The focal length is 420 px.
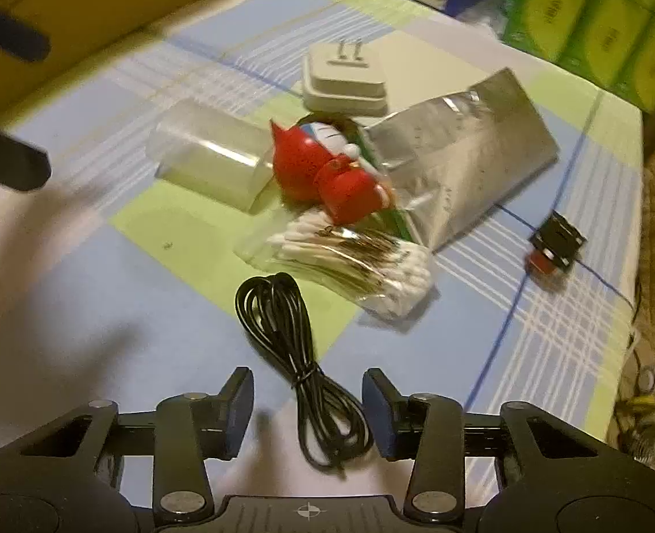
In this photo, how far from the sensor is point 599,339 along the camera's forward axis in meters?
0.232

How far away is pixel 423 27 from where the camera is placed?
0.408 m

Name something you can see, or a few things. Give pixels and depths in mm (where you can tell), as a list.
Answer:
- checked tablecloth [22, 292]: 193 mm
- toy car [554, 246]: 239 mm
- silver pouch [465, 154]: 243 mm
- white plug adapter [344, 79]: 286 mm
- coiled black cable [286, 332]

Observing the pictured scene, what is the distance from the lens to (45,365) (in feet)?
0.577

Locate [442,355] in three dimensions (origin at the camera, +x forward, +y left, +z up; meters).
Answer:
(0.213, -0.059, -0.046)

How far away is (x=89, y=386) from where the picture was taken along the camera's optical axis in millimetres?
175

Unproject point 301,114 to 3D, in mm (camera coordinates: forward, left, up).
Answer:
(299, 18, 111)

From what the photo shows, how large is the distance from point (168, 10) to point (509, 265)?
0.393 meters

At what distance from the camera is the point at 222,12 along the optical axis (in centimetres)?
37.4

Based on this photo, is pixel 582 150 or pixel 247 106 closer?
pixel 247 106

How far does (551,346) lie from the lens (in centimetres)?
22.5

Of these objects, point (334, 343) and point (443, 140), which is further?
point (443, 140)

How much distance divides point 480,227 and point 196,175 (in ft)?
0.587

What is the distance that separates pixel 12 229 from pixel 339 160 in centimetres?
20.1

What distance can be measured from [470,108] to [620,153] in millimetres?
238

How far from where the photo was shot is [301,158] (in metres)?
0.222

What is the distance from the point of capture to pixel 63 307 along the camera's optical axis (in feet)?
0.635

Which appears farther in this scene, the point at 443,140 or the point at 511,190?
the point at 511,190
